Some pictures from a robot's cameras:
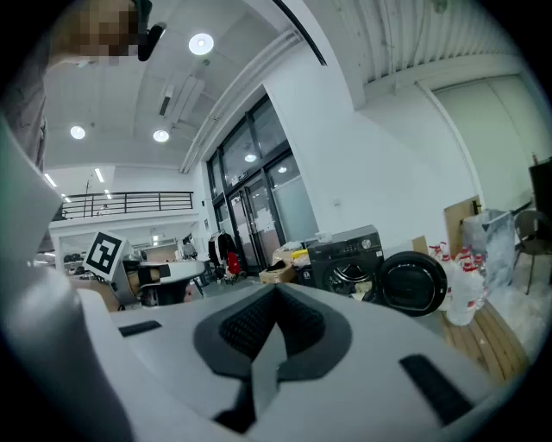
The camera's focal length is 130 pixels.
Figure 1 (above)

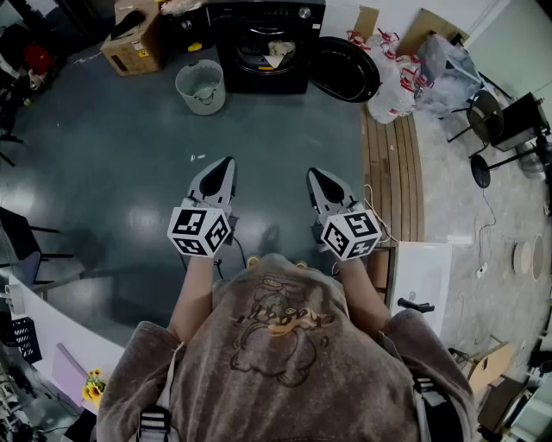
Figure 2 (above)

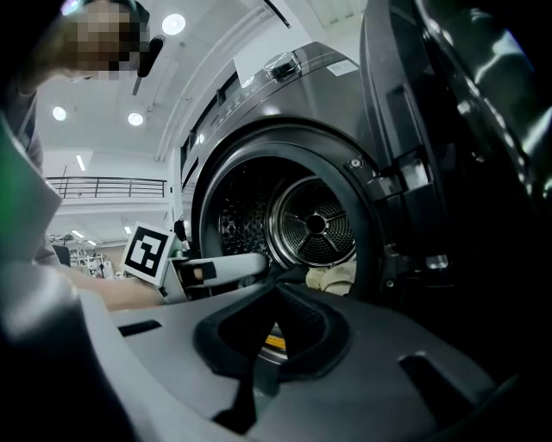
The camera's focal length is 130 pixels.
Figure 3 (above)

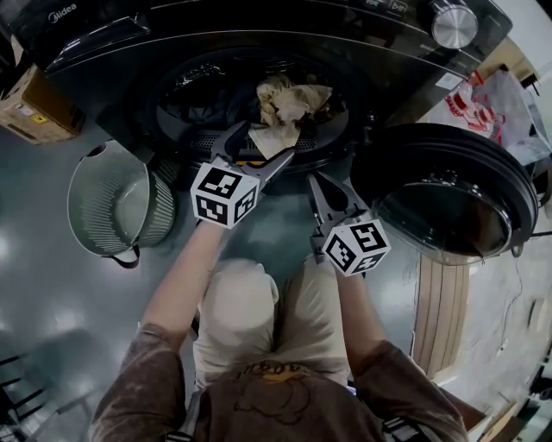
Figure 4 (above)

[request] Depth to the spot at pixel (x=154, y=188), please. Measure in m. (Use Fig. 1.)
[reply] 3.9 meters
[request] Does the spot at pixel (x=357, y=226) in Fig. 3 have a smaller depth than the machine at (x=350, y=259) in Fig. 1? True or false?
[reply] True
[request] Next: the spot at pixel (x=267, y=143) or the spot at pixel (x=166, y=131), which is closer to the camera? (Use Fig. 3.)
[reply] The spot at pixel (x=267, y=143)
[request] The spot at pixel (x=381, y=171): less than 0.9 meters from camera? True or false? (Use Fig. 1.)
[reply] False
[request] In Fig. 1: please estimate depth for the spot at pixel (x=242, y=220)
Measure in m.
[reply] 3.7 meters
